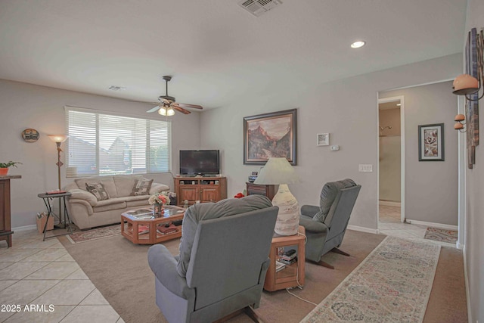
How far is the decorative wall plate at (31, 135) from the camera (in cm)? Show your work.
Edge pixels: (21, 135), (39, 135)
Actual size ~ 35.3 cm
Size in the image = 39 - 21 = 18 px
Focal length ~ 240 px
Distance from the camera = focal length * actual size / size in the image = 240 * 35.3 / 18 = 470.7 cm
